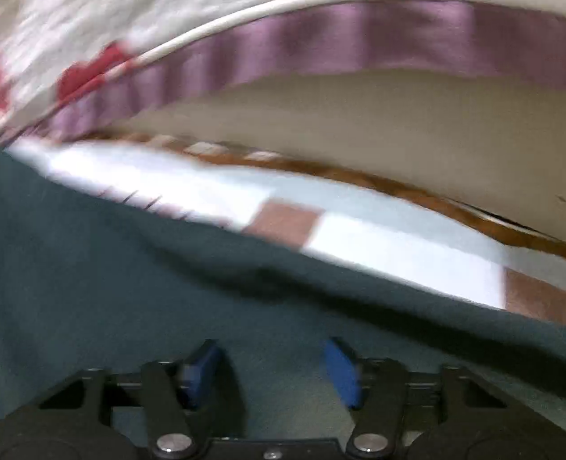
**Question:** In the actual world, the spot at pixel 345,375 is how far from the sheet seen at 365,238 in centimetres?
**Answer:** About 11.5 cm, straight-line.

**Question:** Would you say the spot at pixel 345,375 or the sheet seen at 365,238 is farther from the camera?
**Answer:** The sheet seen at 365,238 sits farther back.

**Question:** Distance of the spot at pixel 469,116 relative to the spot at pixel 173,106 in centimetres?
**Answer:** Close to 24.2 cm.

**Question:** Quick one: depth of the spot at pixel 173,106 in centimetres?
**Answer:** I'd estimate 28.2 cm.

**Question:** The spot at pixel 40,64 vs the spot at pixel 523,246: is the first one nearer the camera?
**Answer:** No.

**Question:** Do you think the spot at pixel 73,24 or the spot at pixel 469,116 is closer to the camera?
**Answer:** That's the spot at pixel 469,116.

**Question:** If you stretched a string from the spot at pixel 40,64 straight to the spot at pixel 523,246, how long would it be in centimetres?
**Answer:** Somewhere around 52.6 cm.

